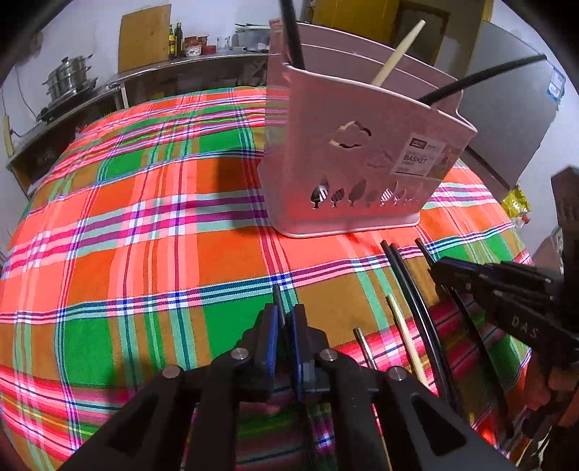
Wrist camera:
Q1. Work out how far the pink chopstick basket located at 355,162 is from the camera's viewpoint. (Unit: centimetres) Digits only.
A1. 11.7

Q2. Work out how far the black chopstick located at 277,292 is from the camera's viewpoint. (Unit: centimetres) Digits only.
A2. 13.1

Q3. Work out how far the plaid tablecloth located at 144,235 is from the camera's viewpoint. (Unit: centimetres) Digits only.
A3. 13.6

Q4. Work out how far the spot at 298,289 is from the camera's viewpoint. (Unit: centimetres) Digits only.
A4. 13.5

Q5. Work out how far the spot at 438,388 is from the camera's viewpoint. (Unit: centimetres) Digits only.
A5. 10.4

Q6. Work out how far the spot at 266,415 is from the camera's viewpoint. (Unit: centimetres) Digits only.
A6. 9.3

